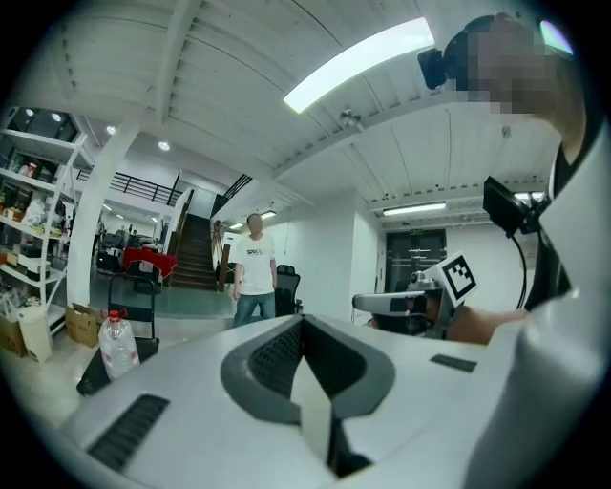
depth to the surface at column 342, row 259: 2.6 metres.
the surface at column 431, row 213 depth: 3.0 metres.
distance camera to the surface at column 178, row 204: 2.9 metres.
the surface at column 239, row 268 to the surface at column 372, row 267 straight line: 2.9 metres.
the surface at column 309, row 199 rearward offset from the surface at column 424, row 152: 1.7 metres.
the surface at column 239, row 268 z distance from camera: 1.6 metres.
